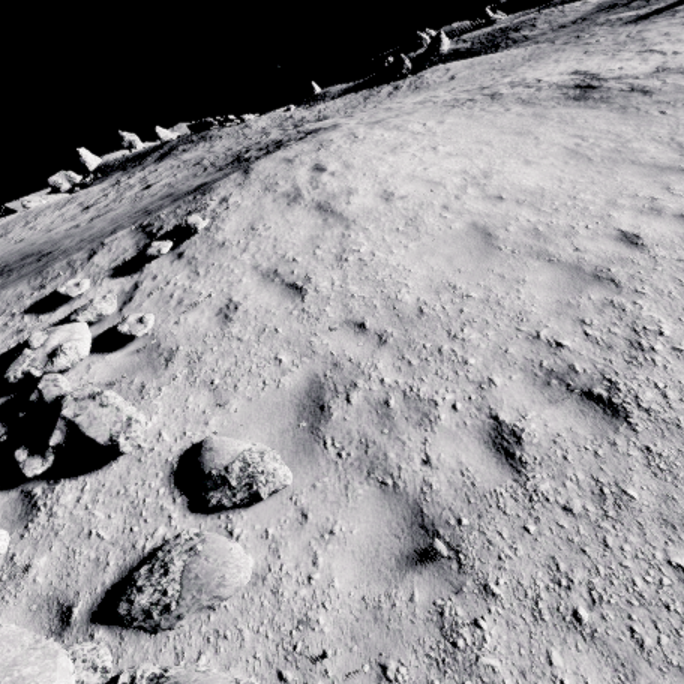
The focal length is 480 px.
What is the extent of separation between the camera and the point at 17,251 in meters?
16.2

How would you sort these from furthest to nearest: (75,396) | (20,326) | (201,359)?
(20,326) > (201,359) > (75,396)

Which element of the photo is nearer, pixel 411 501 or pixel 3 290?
pixel 411 501

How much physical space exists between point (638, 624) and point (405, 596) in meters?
1.58

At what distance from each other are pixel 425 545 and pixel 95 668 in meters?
2.65

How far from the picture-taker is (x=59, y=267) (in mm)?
9067

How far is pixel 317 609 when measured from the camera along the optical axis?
154 inches

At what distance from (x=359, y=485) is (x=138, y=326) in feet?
13.4

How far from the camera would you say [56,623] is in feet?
13.5

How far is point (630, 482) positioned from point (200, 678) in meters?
3.66

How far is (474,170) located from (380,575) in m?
8.37

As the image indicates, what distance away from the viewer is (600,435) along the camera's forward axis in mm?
4531

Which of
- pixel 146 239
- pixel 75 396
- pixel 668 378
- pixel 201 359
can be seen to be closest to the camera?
pixel 668 378

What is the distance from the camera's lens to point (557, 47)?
29.0 m

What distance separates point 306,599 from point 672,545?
2.81 m

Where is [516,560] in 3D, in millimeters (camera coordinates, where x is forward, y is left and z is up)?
(3905, -1350, -1667)

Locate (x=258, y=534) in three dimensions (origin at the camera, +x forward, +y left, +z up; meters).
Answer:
(4.42, 0.74, -1.68)

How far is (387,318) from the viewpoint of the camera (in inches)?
248

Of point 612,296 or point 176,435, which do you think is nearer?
point 176,435

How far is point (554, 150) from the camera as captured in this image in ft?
33.2

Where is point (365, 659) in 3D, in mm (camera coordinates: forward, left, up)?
(3621, -160, -2226)

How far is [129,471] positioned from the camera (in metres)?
5.16

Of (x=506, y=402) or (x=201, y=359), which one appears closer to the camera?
(x=506, y=402)
